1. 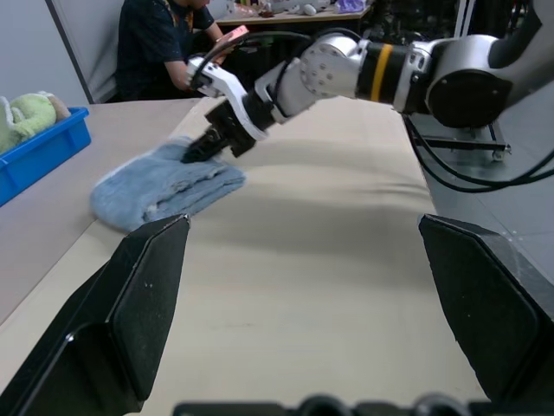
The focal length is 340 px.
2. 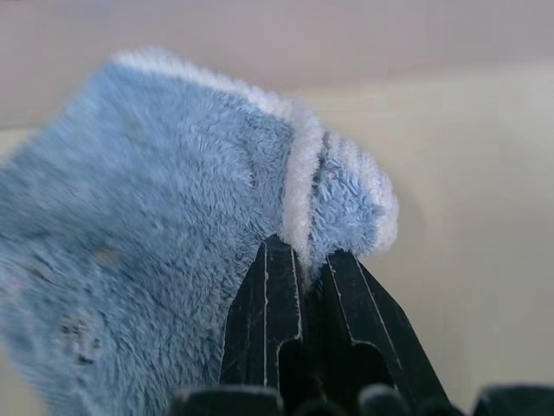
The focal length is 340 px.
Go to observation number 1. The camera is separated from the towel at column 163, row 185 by 0.392 m.
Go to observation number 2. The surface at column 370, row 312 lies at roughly 0.065 m from the camera.
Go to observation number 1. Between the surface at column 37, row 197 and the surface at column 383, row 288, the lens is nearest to the surface at column 383, row 288.
